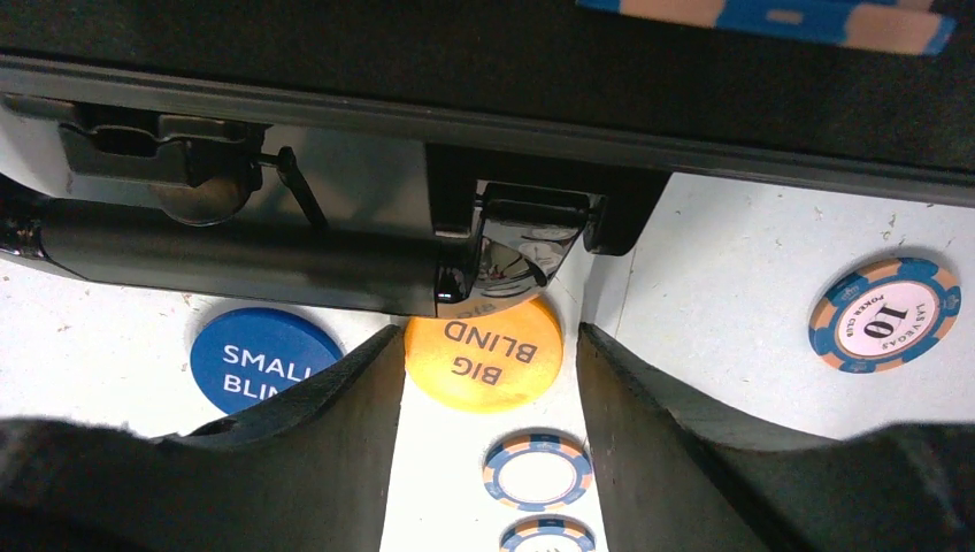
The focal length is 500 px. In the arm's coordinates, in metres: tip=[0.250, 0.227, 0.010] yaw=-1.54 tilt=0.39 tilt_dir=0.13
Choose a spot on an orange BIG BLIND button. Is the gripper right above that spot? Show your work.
Orange BIG BLIND button: at (482, 361)
Where the gripper would land: (489, 334)
Error right in the image ≈ -0.002 m
Error up in the image ≈ -0.006 m
Image right, in the arm's axes = (cos(yaw), sin(yaw)) = (cos(-1.54), sin(-1.54)) = (0.031, -1.000)
Image up, in the arm's axes = (-sin(yaw), cos(yaw)) = (1.000, 0.031)
Move = error right · image right + error up · image up = -0.002 · (0.031, -1.000) + (-0.006) · (1.000, 0.031) = (-0.006, 0.002) m
Target = tip + move = (0.250, 0.227) + (-0.006, 0.002) = (0.244, 0.229) m
Distance to move = √((-0.006)² + 0.002²) = 0.006 m
Lined up (within 0.02 m)? 0.006 < 0.02, so yes
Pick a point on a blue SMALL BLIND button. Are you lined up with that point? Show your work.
Blue SMALL BLIND button: at (262, 350)
Where the gripper would land: (489, 334)
Error right in the image ≈ -0.069 m
Error up in the image ≈ -0.005 m
Image right, in the arm's axes = (cos(yaw), sin(yaw)) = (cos(-1.54), sin(-1.54)) = (0.031, -1.000)
Image up, in the arm's axes = (-sin(yaw), cos(yaw)) = (1.000, 0.031)
Move = error right · image right + error up · image up = -0.069 · (0.031, -1.000) + (-0.005) · (1.000, 0.031) = (-0.007, 0.069) m
Target = tip + move = (0.250, 0.227) + (-0.007, 0.069) = (0.243, 0.296) m
Distance to move = √((-0.007)² + 0.069²) = 0.069 m
Lined up (within 0.02 m)? 0.069 ≥ 0.02, so no
